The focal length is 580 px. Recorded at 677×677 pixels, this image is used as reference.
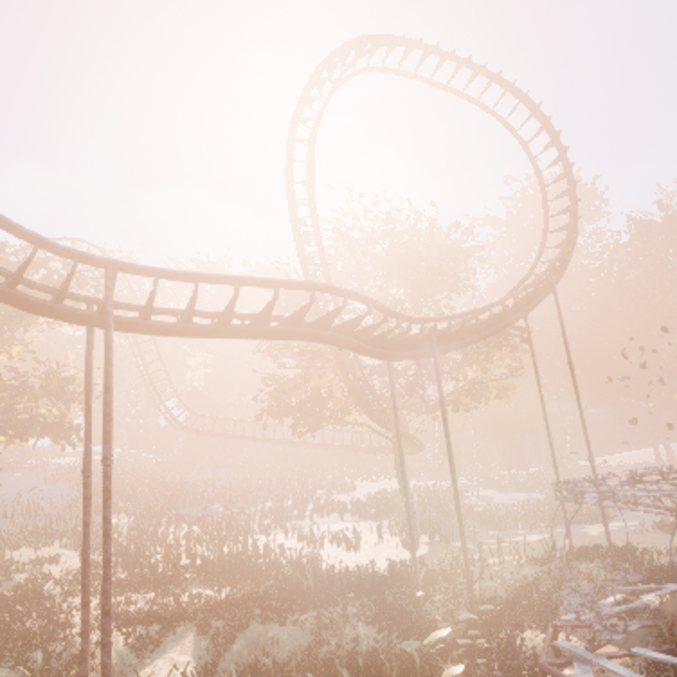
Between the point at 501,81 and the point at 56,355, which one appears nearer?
the point at 501,81

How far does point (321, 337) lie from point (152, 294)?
452 centimetres

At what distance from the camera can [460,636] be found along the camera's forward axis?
54.1ft

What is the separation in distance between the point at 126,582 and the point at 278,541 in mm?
10100

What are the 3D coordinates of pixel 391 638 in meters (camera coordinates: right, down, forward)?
(1.69, 9.03, 17.47)

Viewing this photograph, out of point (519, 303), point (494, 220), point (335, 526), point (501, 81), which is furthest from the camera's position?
point (494, 220)

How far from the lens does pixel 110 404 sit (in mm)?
11663

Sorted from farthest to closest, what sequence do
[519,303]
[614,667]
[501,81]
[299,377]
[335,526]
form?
[335,526] > [299,377] > [501,81] > [519,303] > [614,667]

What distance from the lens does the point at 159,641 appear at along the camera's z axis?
19.3 m

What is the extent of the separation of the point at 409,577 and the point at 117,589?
1230cm

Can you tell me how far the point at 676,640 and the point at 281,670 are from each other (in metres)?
11.2

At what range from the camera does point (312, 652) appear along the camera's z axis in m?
18.0

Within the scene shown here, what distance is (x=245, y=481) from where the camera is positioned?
55.0m

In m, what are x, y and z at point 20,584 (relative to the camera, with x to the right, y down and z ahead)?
(-13.28, 10.39, 26.00)

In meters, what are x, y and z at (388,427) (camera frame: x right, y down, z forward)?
(2.89, 4.93, 31.91)

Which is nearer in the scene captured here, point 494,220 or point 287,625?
point 287,625

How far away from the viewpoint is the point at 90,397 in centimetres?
1353

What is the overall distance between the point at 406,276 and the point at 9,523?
27.0 m

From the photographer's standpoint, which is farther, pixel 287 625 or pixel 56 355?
pixel 56 355

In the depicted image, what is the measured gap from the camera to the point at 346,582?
67.5 feet

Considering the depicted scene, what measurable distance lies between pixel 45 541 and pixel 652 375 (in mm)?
57354

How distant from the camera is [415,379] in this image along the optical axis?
1411 inches

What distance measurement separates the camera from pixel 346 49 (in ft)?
78.8
